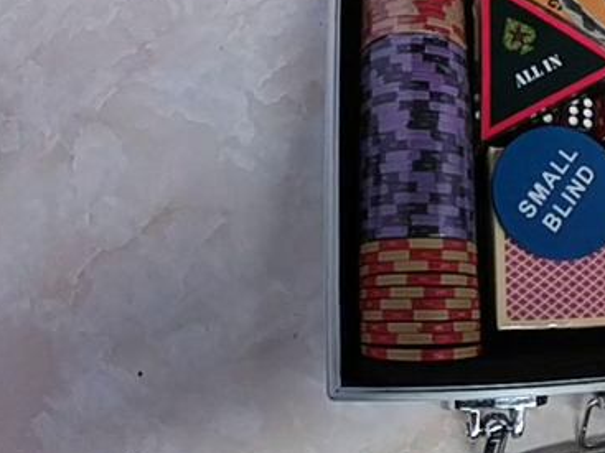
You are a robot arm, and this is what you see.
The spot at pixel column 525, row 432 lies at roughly twenty centimetres from the camera.
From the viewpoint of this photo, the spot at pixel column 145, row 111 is twenty-four centimetres away.
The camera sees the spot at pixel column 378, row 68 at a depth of nineteen centimetres.
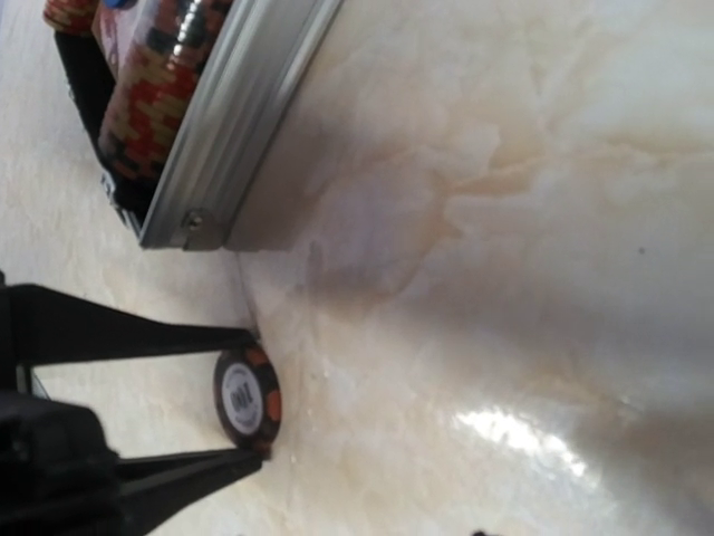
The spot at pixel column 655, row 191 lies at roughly ten centimetres from the camera.
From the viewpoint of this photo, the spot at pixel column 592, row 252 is eleven centimetres away.
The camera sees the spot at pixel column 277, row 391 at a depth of nineteen centimetres.
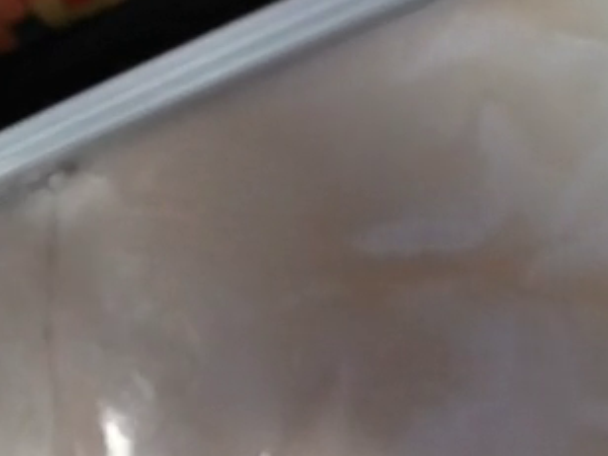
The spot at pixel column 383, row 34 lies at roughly thirteen centimetres from the camera.
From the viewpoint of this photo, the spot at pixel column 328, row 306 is fourteen centimetres away.
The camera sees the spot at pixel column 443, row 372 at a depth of fourteen centimetres.
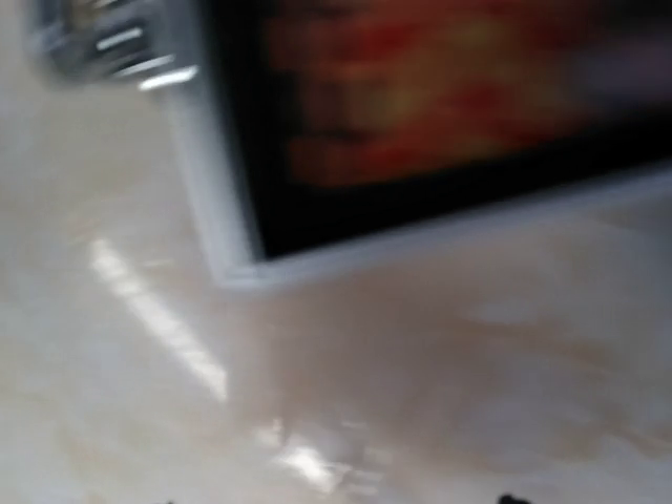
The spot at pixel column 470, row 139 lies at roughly nine centimetres from the camera.
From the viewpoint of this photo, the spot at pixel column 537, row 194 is nine centimetres away.
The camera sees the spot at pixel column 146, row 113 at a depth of twelve centimetres.
